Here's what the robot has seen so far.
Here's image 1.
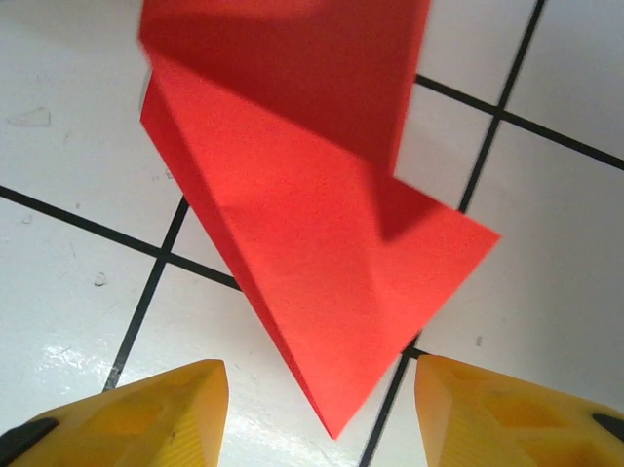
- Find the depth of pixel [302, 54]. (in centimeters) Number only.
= 14.7
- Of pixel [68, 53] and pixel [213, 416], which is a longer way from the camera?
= pixel [68, 53]
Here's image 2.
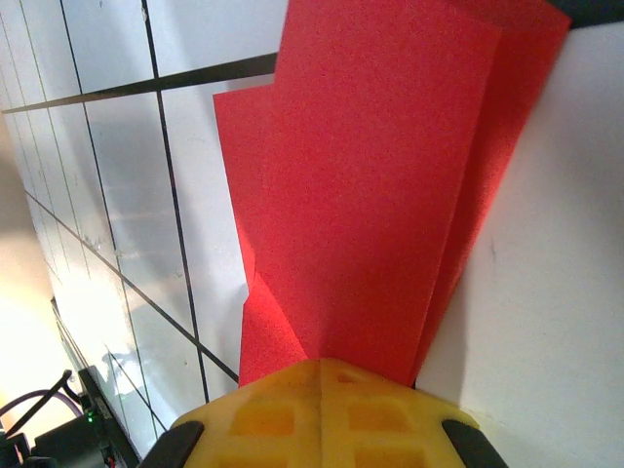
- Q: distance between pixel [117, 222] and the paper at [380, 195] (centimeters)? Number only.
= 18.2
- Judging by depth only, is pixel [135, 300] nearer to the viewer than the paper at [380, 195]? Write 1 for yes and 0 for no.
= 0
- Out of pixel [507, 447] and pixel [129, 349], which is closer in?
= pixel [507, 447]
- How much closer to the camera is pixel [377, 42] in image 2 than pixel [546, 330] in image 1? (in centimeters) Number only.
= 9.0
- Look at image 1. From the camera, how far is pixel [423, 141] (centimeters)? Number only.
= 14.9
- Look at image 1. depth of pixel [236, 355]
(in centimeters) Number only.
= 14.4
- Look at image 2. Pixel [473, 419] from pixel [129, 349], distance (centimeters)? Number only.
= 25.3
